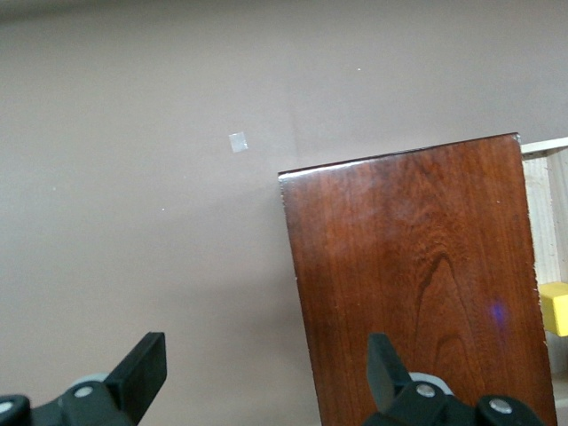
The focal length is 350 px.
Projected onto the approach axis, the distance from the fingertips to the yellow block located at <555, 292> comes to 25.8 centimeters.
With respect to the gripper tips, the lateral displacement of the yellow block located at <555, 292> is 34.5 centimeters to the right.
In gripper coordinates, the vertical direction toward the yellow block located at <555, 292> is down.
